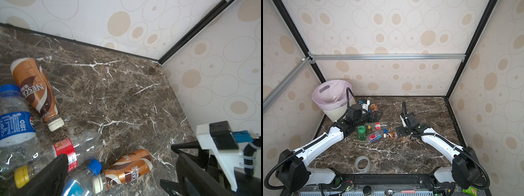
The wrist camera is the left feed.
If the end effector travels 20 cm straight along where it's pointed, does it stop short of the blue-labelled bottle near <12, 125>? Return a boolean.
false
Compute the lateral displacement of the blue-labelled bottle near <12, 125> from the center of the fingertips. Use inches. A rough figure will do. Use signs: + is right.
-8
